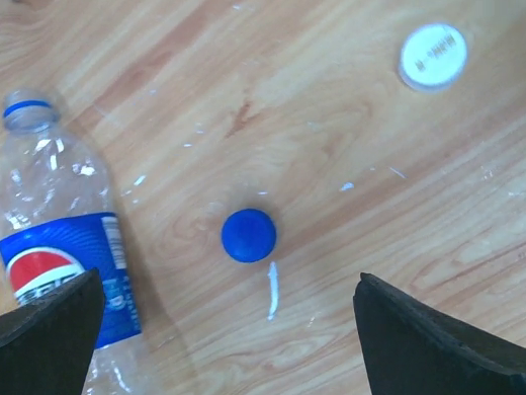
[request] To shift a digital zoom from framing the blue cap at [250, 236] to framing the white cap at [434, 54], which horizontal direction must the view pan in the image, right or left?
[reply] right
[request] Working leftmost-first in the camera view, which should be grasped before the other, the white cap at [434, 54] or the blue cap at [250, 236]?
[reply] the blue cap
